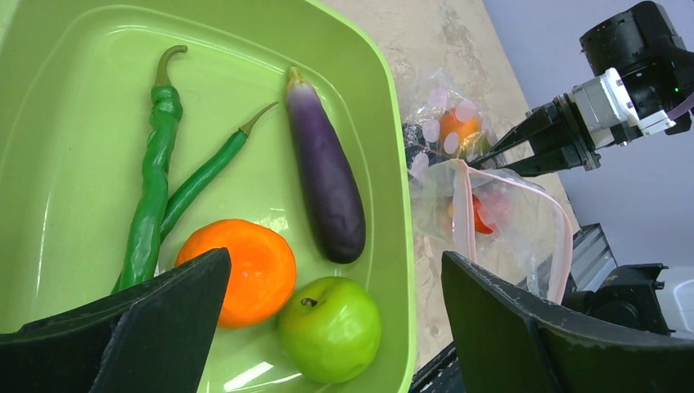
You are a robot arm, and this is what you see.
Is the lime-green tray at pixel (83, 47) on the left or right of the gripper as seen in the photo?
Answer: Left
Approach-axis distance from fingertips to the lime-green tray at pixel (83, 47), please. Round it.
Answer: 7 in
